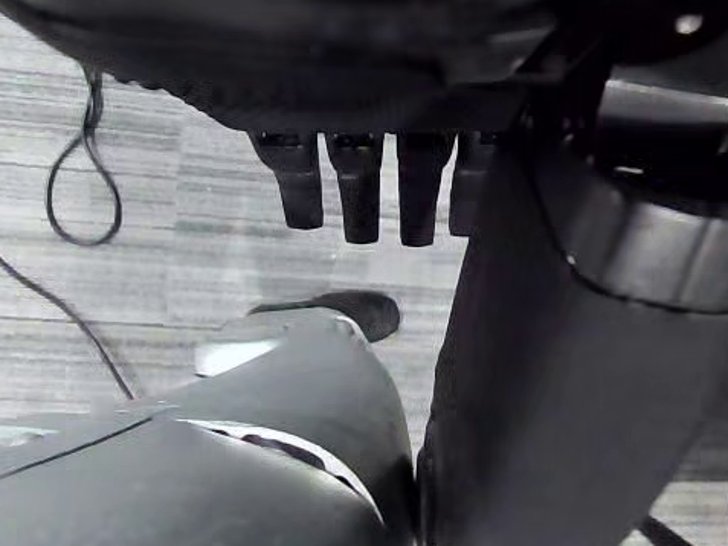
Operator: What's the range from the camera to pixel (431, 537) (mm)? Leave out the unit.
Robot: 118
Operator: Pixel (379, 92) or pixel (251, 223): which one is nearer the camera?
Robot: pixel (379, 92)
Operator: Determine whether pixel (312, 501) or pixel (307, 261) is closer to the camera.
Robot: pixel (312, 501)
Operator: Need depth of pixel (162, 316) from the camera. Measure in mm. Leave out the unit.
Robot: 620
Operator: Say how far pixel (162, 316) is from pixel (431, 537). Measure in mm. Leave out the unit.
Robot: 568
Operator: What's the depth of pixel (246, 263) in this frame (mm)? Leave out the unit.
Robot: 617
